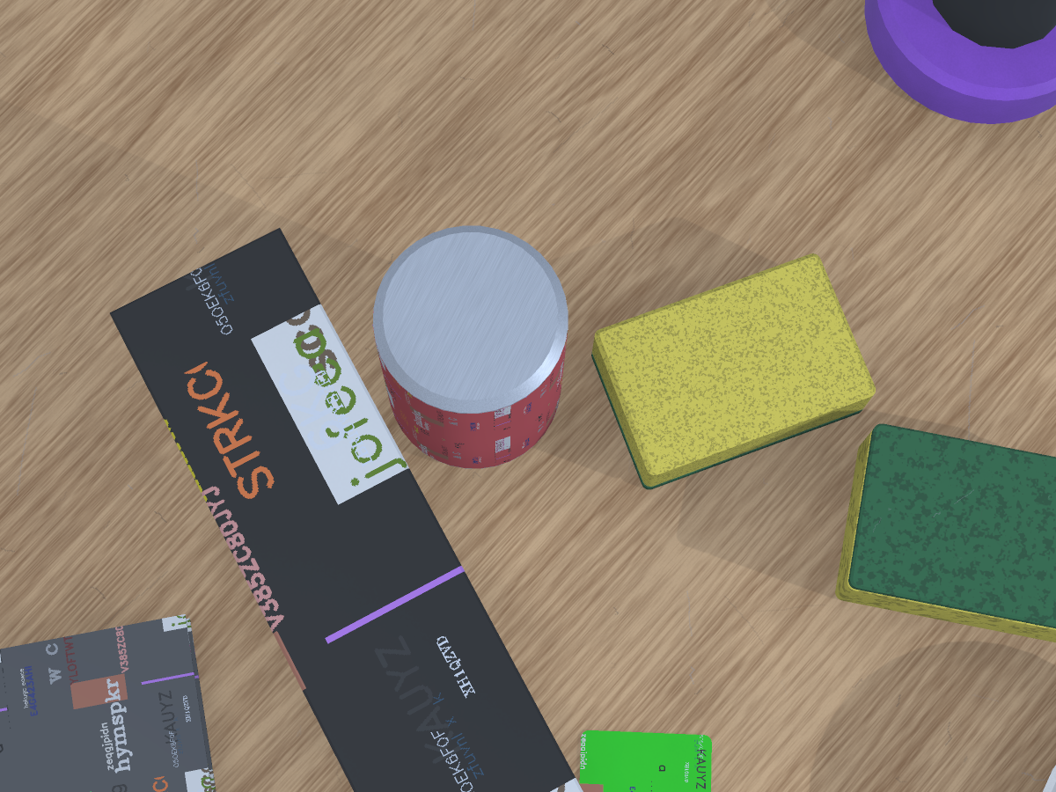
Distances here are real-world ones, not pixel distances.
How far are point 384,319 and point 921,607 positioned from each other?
252 millimetres

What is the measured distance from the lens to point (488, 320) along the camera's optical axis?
2.430ft

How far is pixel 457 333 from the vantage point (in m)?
0.739

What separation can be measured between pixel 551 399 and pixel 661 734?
147 mm

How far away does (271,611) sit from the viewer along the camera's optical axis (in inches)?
22.00

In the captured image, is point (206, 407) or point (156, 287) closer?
point (206, 407)

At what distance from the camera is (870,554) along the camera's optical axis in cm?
79.2

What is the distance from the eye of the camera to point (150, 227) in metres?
0.864

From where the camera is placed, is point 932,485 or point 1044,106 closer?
point 932,485

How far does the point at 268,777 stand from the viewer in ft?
2.649

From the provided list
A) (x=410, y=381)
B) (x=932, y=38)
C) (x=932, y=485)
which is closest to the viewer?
(x=410, y=381)

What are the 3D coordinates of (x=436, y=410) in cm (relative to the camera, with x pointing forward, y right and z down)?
(74.1, -3.4, 0.5)

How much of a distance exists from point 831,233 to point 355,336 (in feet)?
0.701

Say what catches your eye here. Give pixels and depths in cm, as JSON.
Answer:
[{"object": "sponge", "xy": [731, 370], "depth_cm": 81.6}]

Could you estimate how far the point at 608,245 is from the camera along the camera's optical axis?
864 mm

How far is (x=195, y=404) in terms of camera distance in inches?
22.56

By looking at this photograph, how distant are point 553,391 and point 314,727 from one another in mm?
173

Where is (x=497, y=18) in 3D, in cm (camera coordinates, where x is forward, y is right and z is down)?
(88.9, -1.4, -17.0)
